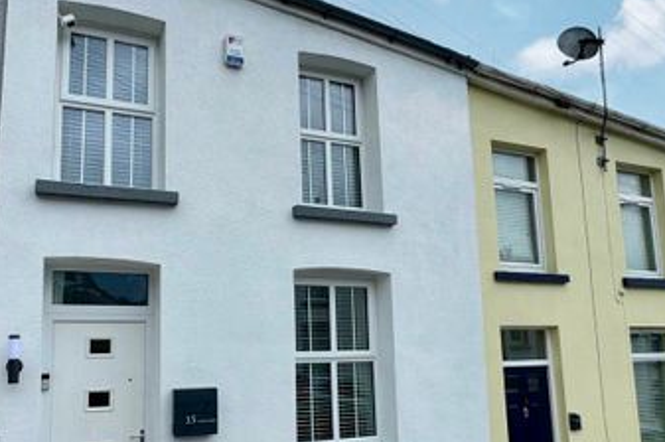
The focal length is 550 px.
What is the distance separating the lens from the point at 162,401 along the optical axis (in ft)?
14.4

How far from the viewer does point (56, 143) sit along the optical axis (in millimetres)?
4662

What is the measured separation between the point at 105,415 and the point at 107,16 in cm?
362

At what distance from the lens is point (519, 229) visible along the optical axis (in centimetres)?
776

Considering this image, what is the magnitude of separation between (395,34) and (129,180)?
3.61 meters

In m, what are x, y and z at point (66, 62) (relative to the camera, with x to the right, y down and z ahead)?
(-2.44, -1.44, 4.92)

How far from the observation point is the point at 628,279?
819 cm

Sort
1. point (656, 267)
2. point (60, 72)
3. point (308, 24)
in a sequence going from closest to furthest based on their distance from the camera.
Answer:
point (60, 72)
point (308, 24)
point (656, 267)

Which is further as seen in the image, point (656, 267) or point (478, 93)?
point (656, 267)

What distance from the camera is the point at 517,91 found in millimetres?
7828

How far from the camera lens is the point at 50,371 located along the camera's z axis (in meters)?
4.23

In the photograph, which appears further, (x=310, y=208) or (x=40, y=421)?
(x=310, y=208)

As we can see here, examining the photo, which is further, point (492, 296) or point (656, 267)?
point (656, 267)

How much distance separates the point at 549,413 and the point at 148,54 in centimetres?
625

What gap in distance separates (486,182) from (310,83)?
98.8 inches

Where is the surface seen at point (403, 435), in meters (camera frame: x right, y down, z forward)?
(0.70, 2.20, 5.62)

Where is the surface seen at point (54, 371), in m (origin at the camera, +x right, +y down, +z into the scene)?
(-2.34, 1.26, 4.26)

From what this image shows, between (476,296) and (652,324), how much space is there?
11.0 feet

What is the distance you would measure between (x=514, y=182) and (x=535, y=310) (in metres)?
1.72

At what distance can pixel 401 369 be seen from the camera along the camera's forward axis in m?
5.77

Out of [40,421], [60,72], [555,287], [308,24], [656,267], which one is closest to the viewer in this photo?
[40,421]

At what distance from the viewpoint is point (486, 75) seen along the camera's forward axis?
7533mm

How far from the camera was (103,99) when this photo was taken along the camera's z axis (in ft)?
16.5
